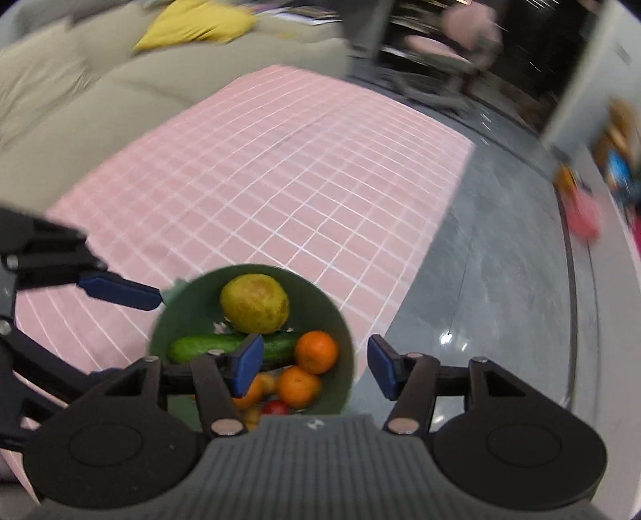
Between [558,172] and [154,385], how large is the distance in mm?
2539

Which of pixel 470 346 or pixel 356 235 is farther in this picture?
pixel 470 346

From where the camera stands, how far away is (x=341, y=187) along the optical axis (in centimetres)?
53.4

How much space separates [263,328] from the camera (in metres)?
0.293

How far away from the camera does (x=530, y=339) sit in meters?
0.891

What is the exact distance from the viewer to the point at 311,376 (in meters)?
0.311

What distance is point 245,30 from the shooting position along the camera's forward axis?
3.406 ft

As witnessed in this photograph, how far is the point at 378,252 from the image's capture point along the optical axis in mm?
462

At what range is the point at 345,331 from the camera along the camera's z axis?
0.296 meters

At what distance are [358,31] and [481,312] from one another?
253.8 centimetres

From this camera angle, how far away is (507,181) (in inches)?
56.83

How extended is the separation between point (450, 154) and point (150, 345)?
2.453 ft

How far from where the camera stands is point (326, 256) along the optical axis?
1.458 feet

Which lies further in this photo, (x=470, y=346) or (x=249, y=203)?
(x=470, y=346)

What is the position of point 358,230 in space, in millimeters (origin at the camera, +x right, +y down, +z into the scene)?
(68, -60, 482)

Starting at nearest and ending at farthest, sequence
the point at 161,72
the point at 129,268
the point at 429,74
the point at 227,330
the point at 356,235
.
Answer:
the point at 227,330 → the point at 129,268 → the point at 356,235 → the point at 161,72 → the point at 429,74

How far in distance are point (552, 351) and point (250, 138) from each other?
1.258 meters

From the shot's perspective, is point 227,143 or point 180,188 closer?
point 180,188

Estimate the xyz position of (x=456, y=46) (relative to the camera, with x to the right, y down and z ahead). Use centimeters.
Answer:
(104.1, -163.6, 158.4)

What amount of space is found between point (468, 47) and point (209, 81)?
69.39 inches

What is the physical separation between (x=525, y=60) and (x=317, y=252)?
3946 mm

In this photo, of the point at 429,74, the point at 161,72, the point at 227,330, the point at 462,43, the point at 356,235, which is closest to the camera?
the point at 227,330

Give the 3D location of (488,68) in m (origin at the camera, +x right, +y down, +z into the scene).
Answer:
(2.102, -2.434, 2.600)
